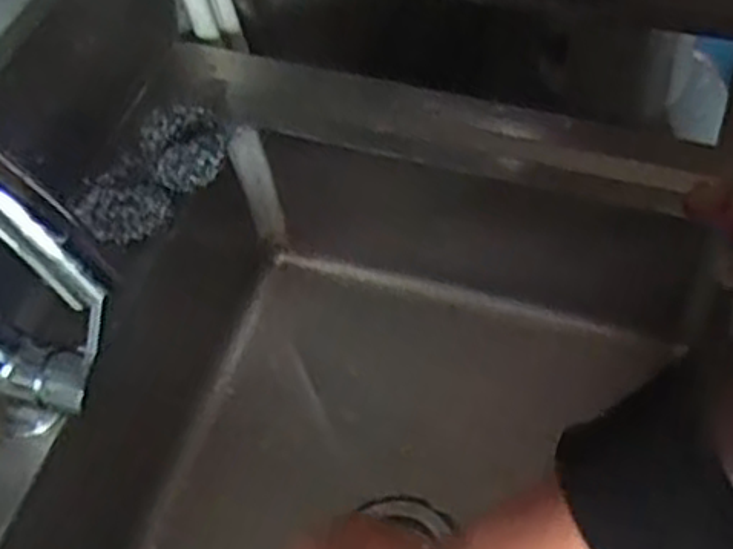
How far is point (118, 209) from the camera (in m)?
0.666
